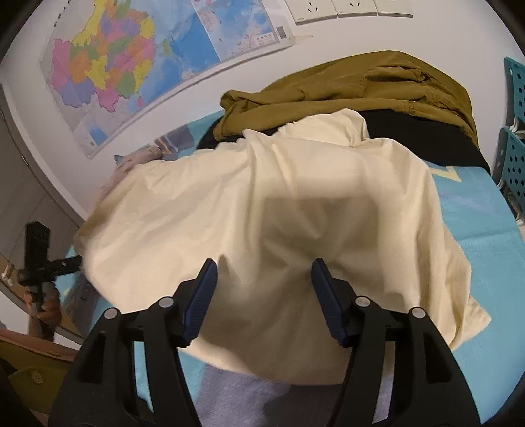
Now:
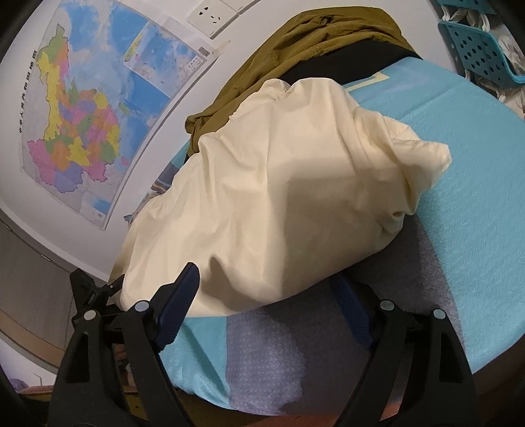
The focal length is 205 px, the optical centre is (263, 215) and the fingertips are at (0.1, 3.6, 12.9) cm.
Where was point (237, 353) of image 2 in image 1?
[213, 396]
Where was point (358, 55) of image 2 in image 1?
[444, 139]
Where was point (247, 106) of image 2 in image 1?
[315, 124]
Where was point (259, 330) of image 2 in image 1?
[246, 387]
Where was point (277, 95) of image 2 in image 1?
[353, 133]
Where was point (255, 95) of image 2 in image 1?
[328, 118]
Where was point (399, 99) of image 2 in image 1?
[464, 217]
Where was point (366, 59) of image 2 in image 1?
[449, 147]
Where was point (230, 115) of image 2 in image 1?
[288, 122]
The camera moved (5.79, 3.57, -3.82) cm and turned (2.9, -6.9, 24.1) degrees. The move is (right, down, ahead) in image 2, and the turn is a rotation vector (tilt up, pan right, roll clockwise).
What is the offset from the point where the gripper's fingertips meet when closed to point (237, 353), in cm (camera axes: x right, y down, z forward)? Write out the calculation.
Match in image 1: (213, 396)
Lens distortion: too large to triangulate
Depth ≈ 14.0 cm
Right of the camera ≈ -2.2 cm
Down from the camera ≈ 11.5 cm
Offset = (right, down, depth) - fingertips = (-2.2, 11.5, 14.0) - (0.1, 3.6, 12.9) = (-2.3, 7.9, 1.1) cm
Between the fingers? no
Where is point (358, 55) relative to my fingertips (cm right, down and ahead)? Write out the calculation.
Match in image 1: (444, 139)
Lens distortion: too large to triangulate
Depth ≈ 17.4 cm
Right of the camera ≈ 11.8 cm
Down from the camera ≈ -19.9 cm
Offset = (right, down, depth) - fingertips = (11.8, -19.9, 17.4) - (0.1, 3.6, 12.9) = (11.7, -23.5, 4.5) cm
Between the fingers? no
